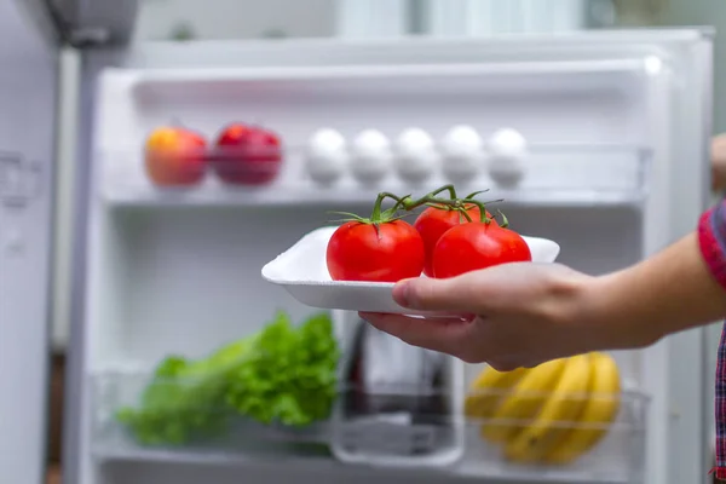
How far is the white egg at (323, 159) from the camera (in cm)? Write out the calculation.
Endpoints: (326, 127), (326, 185)
Actual size ≈ 8.8 cm
Size in the image = 185 - 127 = 58 px
Focal length ≈ 820 px
Distance = focal length × actual size / size in the image = 820 × 8.8 / 58 = 124.4 cm
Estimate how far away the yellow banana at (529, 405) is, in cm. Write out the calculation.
Endpoints: (562, 358), (493, 441)
Actual size ≈ 16.0 cm
Size in the image = √((562 - 493)² + (441 - 358)²) = 108 px
Distance = focal length × actual size / size in the image = 820 × 16.0 / 108 = 121.5 cm
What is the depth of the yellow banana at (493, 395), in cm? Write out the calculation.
Endpoints: (520, 367), (478, 417)
Actual size ≈ 9.7 cm
Size in the image = √((520 - 478)² + (417 - 367)²) = 65 px
Distance = focal length × actual size / size in the image = 820 × 9.7 / 65 = 122.4 cm
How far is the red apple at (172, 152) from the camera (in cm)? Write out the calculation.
Endpoints: (144, 154), (207, 154)
Actual size ≈ 9.9 cm
Size in the image = 207 - 144 = 63 px
Distance = focal length × actual size / size in the image = 820 × 9.9 / 63 = 128.9 cm
